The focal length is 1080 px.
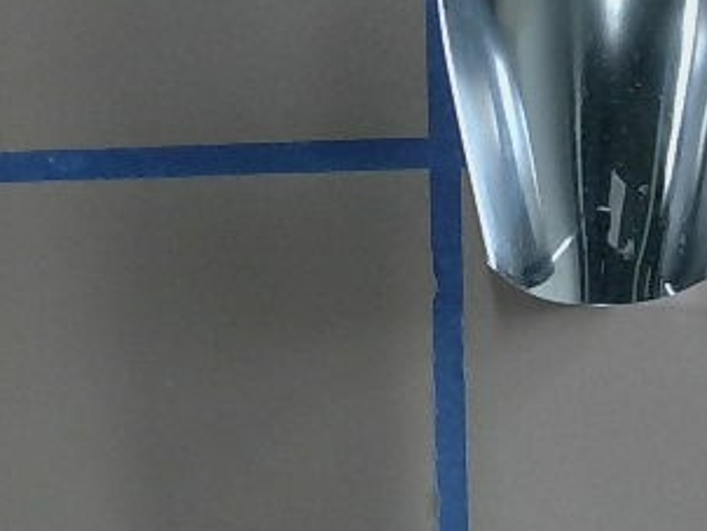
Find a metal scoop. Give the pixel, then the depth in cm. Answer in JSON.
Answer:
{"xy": [614, 61], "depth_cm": 30.1}

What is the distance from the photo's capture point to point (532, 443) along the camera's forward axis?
0.338 metres

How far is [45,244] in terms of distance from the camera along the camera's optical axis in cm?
36.6

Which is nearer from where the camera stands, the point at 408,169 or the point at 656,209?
the point at 656,209

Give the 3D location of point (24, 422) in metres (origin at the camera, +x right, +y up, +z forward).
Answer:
(-0.105, -0.050, 0.368)

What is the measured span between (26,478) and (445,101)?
0.595 ft

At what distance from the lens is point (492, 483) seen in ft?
1.119

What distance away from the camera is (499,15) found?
1.005ft

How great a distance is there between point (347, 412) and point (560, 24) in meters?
0.138

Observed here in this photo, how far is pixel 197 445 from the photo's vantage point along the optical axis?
14.09 inches

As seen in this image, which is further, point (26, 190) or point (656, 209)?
point (26, 190)

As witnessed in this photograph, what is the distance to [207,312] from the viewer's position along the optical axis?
0.357 meters

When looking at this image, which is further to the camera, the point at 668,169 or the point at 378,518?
the point at 378,518

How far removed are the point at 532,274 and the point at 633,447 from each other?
0.065 meters

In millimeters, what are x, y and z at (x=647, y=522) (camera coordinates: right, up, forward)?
(92, -81, 332)

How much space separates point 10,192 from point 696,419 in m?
0.231

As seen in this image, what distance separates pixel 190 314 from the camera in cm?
35.8

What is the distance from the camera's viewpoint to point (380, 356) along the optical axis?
347 mm
